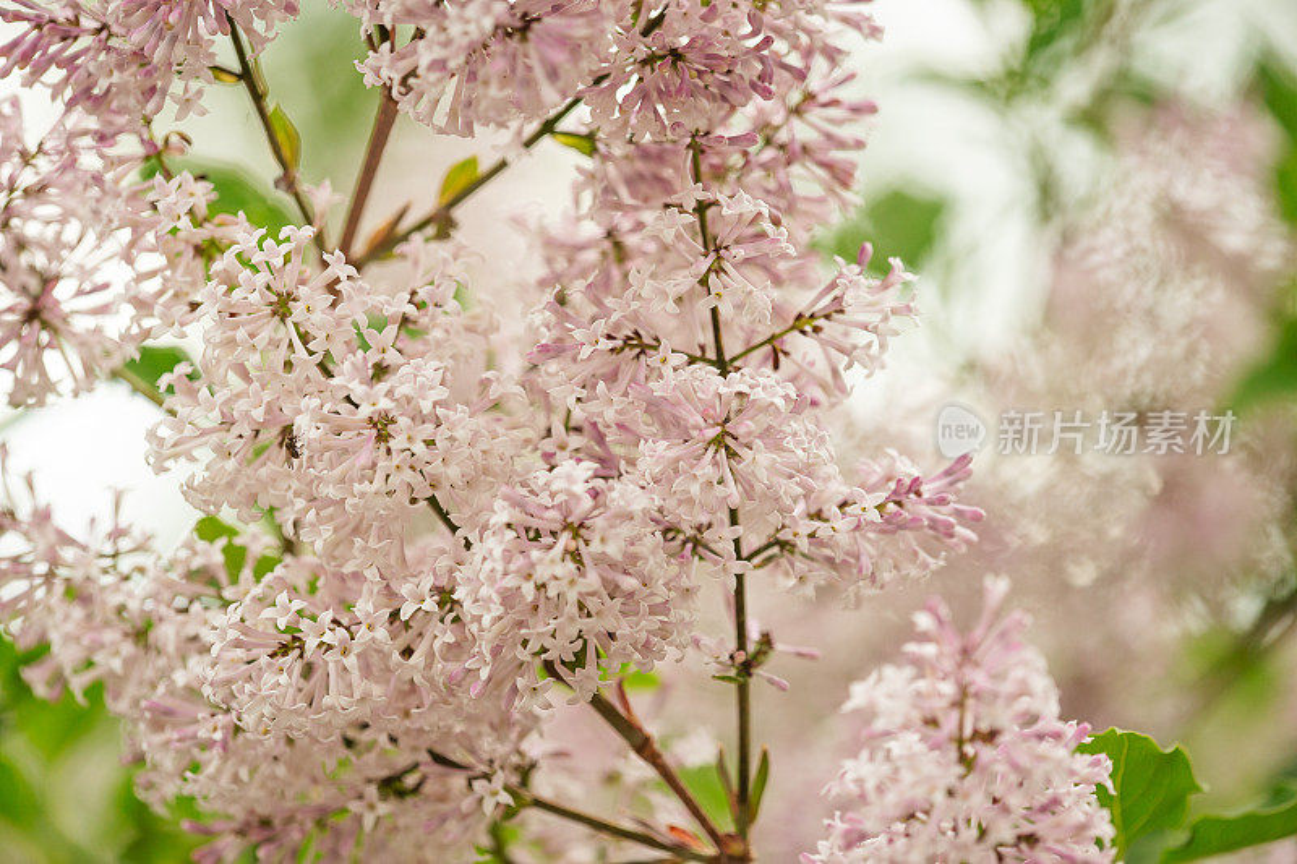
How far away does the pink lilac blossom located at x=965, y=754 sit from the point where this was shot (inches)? 13.5 in.
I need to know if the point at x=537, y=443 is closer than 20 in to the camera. Yes.
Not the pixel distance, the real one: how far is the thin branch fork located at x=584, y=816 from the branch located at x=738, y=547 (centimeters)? 7.0 cm.
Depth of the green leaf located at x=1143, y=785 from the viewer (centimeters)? 39.5 cm.
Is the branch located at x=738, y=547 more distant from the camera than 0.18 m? Yes.
